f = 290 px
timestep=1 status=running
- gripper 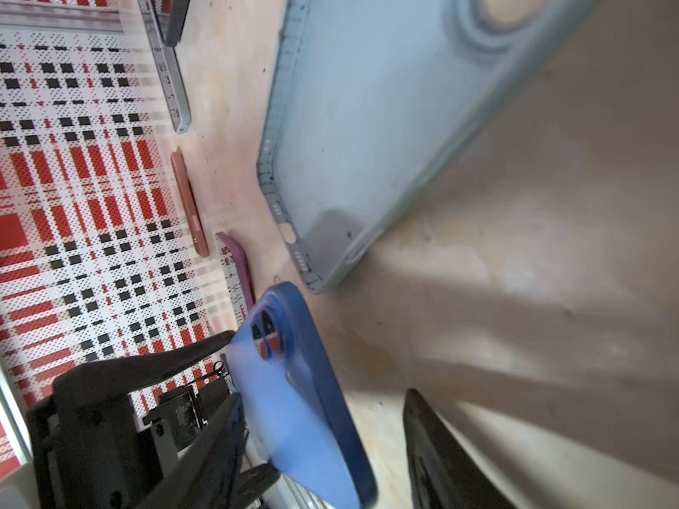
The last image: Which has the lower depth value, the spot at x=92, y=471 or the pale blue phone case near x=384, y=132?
the pale blue phone case near x=384, y=132

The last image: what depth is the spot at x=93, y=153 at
63.9 cm

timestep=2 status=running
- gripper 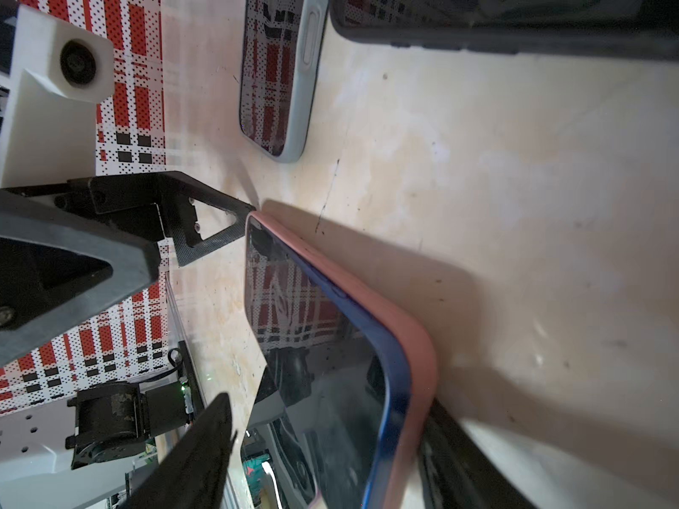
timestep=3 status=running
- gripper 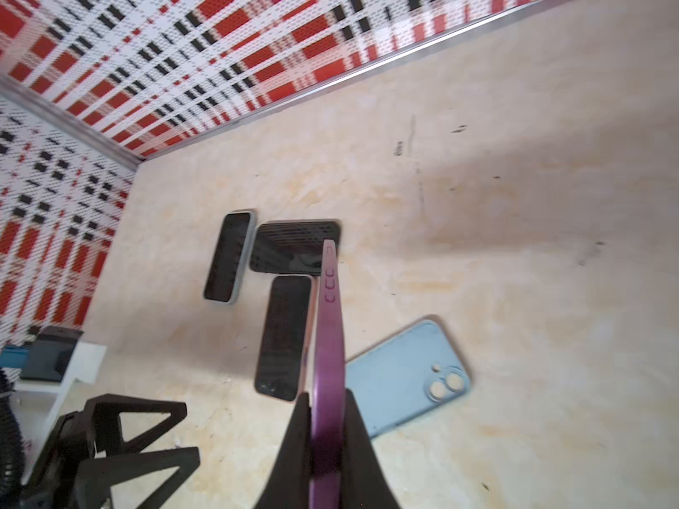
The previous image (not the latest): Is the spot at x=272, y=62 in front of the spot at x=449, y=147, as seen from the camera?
no

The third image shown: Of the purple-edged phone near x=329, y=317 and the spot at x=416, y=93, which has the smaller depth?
the purple-edged phone near x=329, y=317

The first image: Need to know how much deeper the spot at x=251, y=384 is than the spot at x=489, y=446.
6.6 cm

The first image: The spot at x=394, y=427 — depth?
12.4 cm

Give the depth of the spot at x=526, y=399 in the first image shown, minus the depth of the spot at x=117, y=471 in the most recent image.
-11.5 cm

